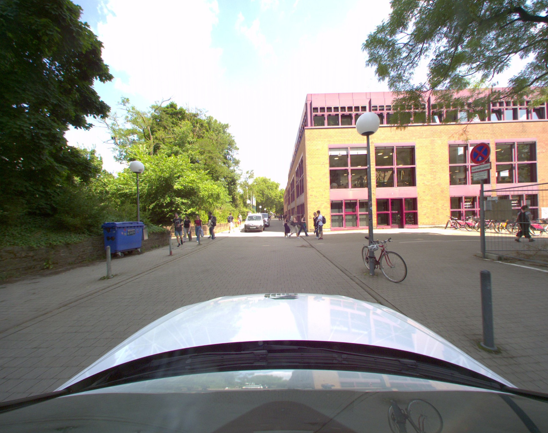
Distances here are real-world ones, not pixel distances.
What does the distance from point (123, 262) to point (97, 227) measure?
263cm

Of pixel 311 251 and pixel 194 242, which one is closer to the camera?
pixel 311 251

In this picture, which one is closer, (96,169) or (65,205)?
(65,205)

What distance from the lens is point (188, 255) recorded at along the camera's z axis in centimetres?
826

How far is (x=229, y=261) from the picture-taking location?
23.1 ft

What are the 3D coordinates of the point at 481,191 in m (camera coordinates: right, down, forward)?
(18.45, -2.19, 17.91)

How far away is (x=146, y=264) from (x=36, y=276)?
240 centimetres

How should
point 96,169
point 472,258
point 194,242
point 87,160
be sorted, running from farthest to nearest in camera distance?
point 194,242 > point 96,169 > point 87,160 > point 472,258

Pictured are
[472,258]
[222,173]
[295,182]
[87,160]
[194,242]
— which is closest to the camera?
[472,258]

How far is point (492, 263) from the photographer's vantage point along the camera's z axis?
205 inches

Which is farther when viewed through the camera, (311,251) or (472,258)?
(311,251)

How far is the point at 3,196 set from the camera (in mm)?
5657

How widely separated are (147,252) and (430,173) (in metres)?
22.0

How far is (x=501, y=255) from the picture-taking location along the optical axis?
5598mm

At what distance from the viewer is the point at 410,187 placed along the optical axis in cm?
1801

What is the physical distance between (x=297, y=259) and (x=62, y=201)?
8067 mm

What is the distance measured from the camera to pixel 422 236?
39.7ft

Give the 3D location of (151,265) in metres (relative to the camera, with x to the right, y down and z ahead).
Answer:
(-3.78, 1.49, 6.43)

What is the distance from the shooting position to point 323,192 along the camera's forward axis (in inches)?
716

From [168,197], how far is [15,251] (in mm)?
11142

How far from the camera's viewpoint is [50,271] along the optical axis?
19.0 feet

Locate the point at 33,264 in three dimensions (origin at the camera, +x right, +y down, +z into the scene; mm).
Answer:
(-6816, 1339, 5976)

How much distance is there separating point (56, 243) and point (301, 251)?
27.2ft
